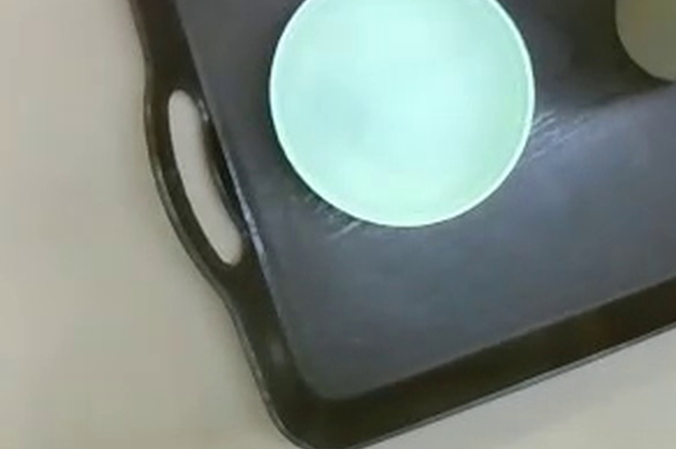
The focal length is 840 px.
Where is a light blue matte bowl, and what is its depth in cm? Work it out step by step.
Pixel: (403, 77)
Edges: (272, 93), (533, 93)
Size in pixels = 533 - 272 = 261 px
Actual size ≈ 12.5 cm
Distance = focal length × actual size / size in pixels = 840 × 12.5 / 261 = 40.2 cm
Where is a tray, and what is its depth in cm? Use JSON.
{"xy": [660, 200], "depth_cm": 45.6}
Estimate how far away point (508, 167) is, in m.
0.395
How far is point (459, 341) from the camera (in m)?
0.430
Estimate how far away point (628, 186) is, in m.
0.450
